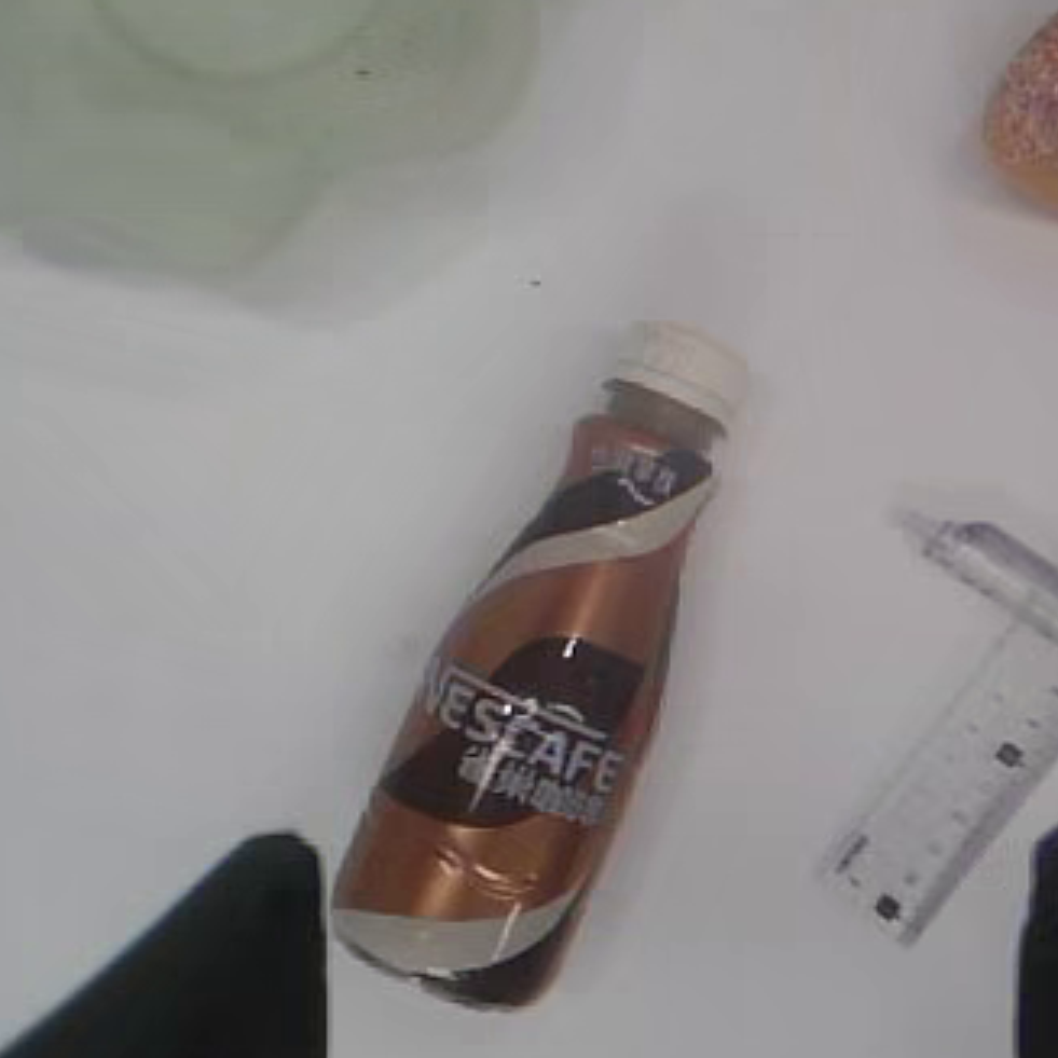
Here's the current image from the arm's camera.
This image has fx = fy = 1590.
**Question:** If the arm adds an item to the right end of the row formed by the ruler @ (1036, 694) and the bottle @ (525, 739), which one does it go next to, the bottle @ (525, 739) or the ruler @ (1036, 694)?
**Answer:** the ruler

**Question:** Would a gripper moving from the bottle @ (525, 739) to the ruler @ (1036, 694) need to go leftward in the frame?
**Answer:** no

